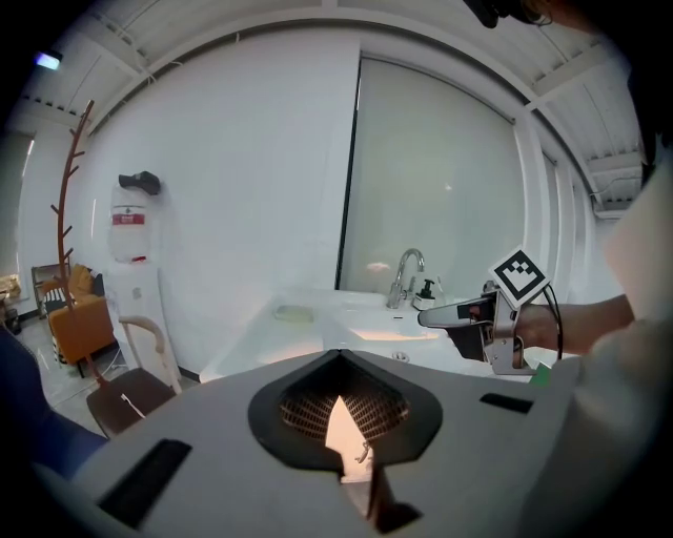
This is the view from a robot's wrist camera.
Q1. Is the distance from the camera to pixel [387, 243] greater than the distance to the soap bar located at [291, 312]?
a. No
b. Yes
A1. b

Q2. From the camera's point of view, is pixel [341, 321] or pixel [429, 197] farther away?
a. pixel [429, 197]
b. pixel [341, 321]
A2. a

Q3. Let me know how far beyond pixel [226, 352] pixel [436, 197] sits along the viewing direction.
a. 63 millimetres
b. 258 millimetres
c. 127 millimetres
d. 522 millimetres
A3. d

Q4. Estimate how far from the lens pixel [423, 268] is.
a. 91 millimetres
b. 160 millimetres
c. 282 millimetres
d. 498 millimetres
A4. d

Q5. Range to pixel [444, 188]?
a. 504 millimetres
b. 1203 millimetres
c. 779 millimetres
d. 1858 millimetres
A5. c

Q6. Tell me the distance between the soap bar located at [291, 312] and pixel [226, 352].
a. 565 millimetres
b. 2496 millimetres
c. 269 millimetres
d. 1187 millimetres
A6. c

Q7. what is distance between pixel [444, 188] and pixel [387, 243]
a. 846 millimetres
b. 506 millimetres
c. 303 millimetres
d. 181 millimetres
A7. b

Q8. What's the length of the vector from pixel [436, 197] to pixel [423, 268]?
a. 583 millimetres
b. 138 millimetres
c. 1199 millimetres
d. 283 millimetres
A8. a

